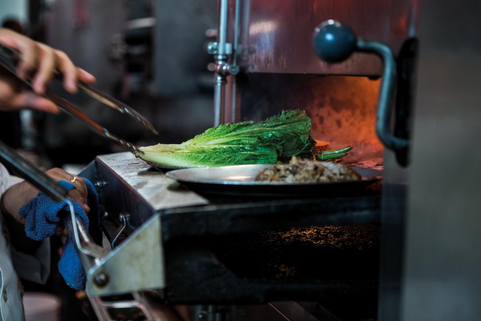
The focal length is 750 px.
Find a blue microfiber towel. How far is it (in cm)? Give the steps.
Pixel: (49, 223)
Endpoints: (58, 181), (77, 289)
Apparent span = sqrt((77 - 58)^2 + (289 - 181)^2) = 110 px
Actual span: about 13.8 cm
Distance = focal length * actual span / apparent span = 750 * 13.8 / 110 = 94.1 cm
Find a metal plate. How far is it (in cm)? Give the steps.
Pixel: (252, 187)
Endpoints: (167, 175), (377, 179)
Apparent span = sqrt((377 - 167)^2 + (179 - 175)^2) = 210 px
Actual span: about 23.5 cm
Distance = focal length * actual span / apparent span = 750 * 23.5 / 210 = 83.9 cm
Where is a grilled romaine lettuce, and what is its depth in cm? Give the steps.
Pixel: (243, 144)
Endpoints: (136, 155), (348, 147)
Apparent span = sqrt((348 - 136)^2 + (155 - 147)^2) = 212 px
Actual span: about 30.0 cm
Distance = focal length * actual span / apparent span = 750 * 30.0 / 212 = 106.1 cm
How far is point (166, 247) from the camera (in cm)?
78.5
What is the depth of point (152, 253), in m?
0.778
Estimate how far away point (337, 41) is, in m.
0.765
